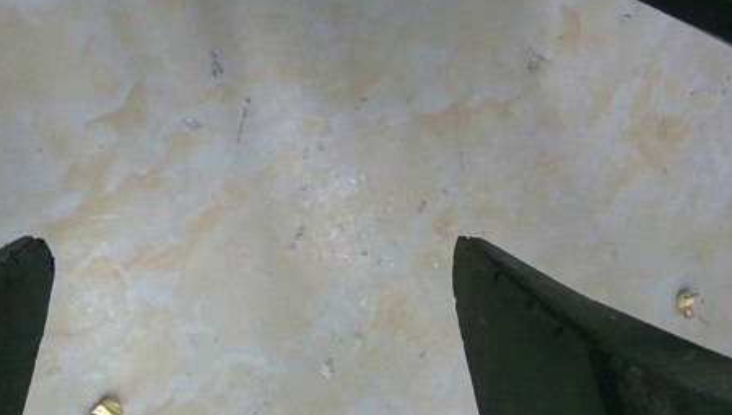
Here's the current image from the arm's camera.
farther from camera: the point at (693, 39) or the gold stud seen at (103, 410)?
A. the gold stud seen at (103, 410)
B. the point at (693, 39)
B.

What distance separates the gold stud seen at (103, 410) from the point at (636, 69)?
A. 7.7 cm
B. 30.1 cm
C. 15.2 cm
B.

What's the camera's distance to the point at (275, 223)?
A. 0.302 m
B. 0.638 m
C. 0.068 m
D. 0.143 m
A.

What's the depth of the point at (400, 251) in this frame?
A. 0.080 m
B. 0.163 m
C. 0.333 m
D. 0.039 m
C.

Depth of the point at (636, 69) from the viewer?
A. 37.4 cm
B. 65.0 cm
A.

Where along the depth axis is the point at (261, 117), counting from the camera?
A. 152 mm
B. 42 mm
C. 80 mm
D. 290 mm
D.

